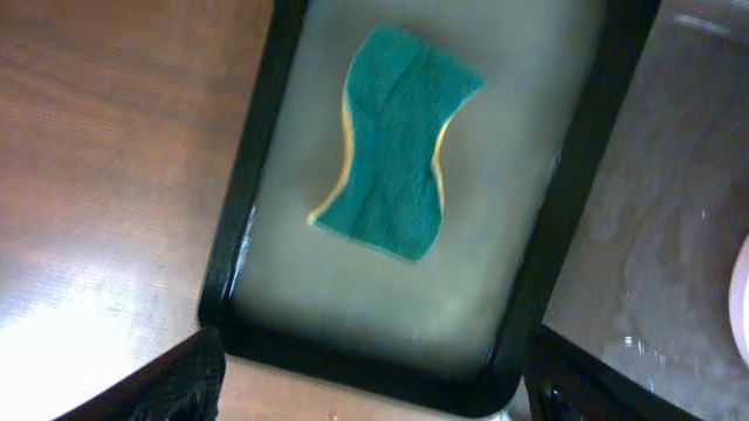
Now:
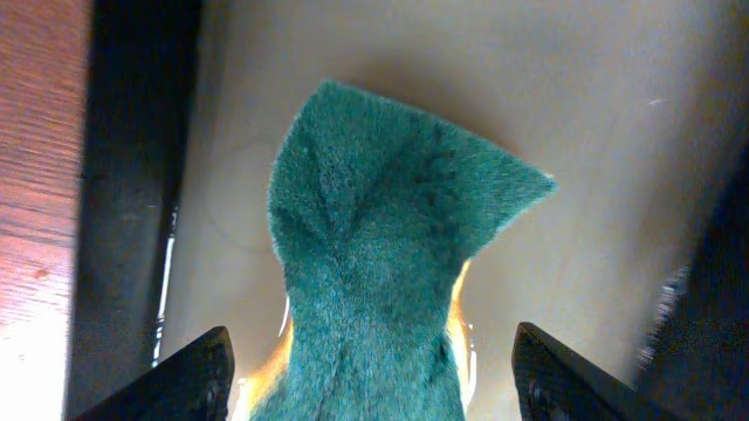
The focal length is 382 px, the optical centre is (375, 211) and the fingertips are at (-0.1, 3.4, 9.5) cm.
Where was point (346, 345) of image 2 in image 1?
[379, 167]
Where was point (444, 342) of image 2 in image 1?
[430, 168]
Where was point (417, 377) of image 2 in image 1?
[417, 179]
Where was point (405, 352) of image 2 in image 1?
[411, 167]
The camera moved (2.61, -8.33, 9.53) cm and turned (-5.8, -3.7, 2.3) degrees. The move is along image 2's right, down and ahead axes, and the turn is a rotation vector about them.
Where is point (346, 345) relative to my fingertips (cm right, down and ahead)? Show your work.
Match in image 1: (379, 167)
Lens distortion: small
With the camera's turn undone = (379, 167) rotated by (5.8, 3.7, -2.3) degrees = (401, 126)
Disparity in y = 126 - 345 = -219 px
Pixels from centre = 126 - 211 = -85 px
Depth = (focal length * move down - pixels from centre * move ahead) / disparity = (382 * (-8.33) - (-85) * 9.53) / (-219) = (-3182.06 - (-810.05)) / (-219) = -2372.01 / (-219) = 10.8 cm
Right of the camera = (x - centre x) * depth / focal length = (346 - 375) * 10.8 / 382 = -0.8 cm
Down from the camera = (y - centre y) * depth / focal length = (345 - 211) * 10.8 / 382 = 3.8 cm
Offset = (right, down, depth) - fingertips = (-0.8, 3.8, 10.8) - (-0.1, 3.4, 9.5) = (-0.7, 0.4, 1.3) cm
Between the fingers? maybe
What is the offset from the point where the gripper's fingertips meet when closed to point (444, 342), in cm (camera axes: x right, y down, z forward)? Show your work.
Match in image 1: (430, 168)
Lens distortion: small
With the camera's turn undone = (430, 168) rotated by (5.8, 3.7, -2.3) degrees = (454, 125)
Disparity in y = 125 - 342 = -217 px
Pixels from centre = 125 - 211 = -86 px
Depth = (focal length * move down - pixels from centre * move ahead) / disparity = (382 * (-8.33) - (-86) * 9.53) / (-217) = (-3182.06 - (-819.58)) / (-217) = -2362.48 / (-217) = 10.9 cm
Right of the camera = (x - centre x) * depth / focal length = (444 - 375) * 10.9 / 382 = 2.0 cm
Down from the camera = (y - centre y) * depth / focal length = (342 - 211) * 10.9 / 382 = 3.7 cm
Offset = (right, down, depth) - fingertips = (2.0, 3.7, 10.9) - (-0.1, 3.4, 9.5) = (2.1, 0.3, 1.4) cm
Between the fingers? maybe
